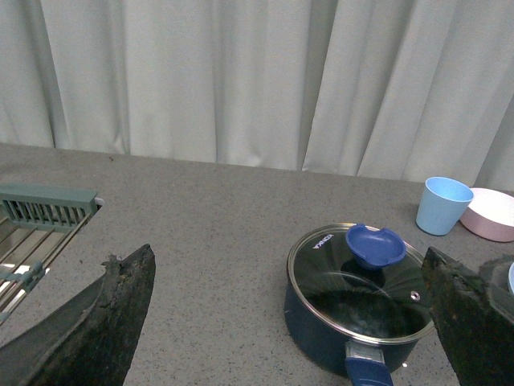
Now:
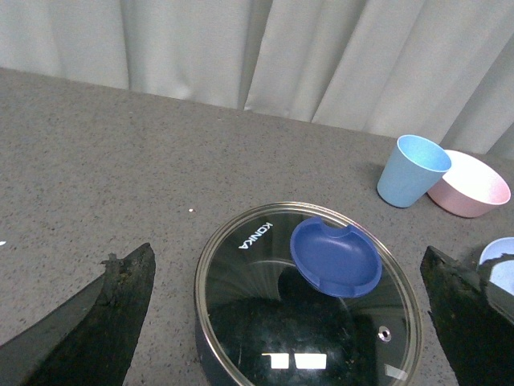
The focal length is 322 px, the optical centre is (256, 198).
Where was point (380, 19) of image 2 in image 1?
[400, 96]
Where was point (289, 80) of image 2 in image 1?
[335, 145]
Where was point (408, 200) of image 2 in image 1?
[443, 229]
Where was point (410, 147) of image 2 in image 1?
[437, 185]
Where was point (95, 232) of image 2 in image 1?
[209, 255]
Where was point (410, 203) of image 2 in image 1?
[446, 231]
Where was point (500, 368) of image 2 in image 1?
on the gripper
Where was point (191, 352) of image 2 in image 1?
[283, 329]
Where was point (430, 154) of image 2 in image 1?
[455, 190]
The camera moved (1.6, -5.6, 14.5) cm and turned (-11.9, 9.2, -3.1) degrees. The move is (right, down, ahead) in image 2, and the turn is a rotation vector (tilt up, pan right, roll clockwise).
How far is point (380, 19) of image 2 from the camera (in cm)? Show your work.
In image 1: (400, 96)
Lens distortion: small
Without the rotation = (400, 96) rotated by (11.9, -9.2, 3.1) degrees = (358, 32)
Parallax in x = 358 - 380 = -22 px
Pixels from centre = 358 - 256 = 102 px
Depth = (focal length * move right - pixels from centre * move ahead) / parallax = (322 * 1.6 - 102 * 14.5) / (-22) = (515.2 - 1479) / (-22) = -963.8 / (-22) = 43.8 cm
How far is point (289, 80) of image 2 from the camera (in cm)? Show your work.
In image 1: (335, 145)
Lens distortion: small
Without the rotation = (335, 145) rotated by (11.9, -9.2, 3.1) degrees = (289, 78)
Parallax in y = 78 - 80 = -2 px, too small to triangulate
Estimated depth: about 52.2 cm
